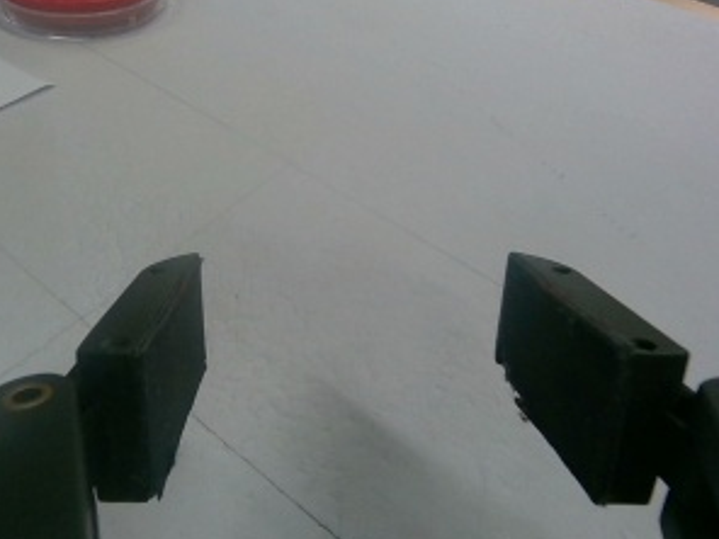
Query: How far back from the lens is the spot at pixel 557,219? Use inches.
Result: 7.7 in
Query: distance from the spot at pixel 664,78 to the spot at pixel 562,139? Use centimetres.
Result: 9.6 cm
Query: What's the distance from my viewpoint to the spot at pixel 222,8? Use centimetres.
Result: 25.9 cm
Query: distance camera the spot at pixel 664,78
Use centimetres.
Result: 28.3 cm
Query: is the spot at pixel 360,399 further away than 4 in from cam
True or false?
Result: True
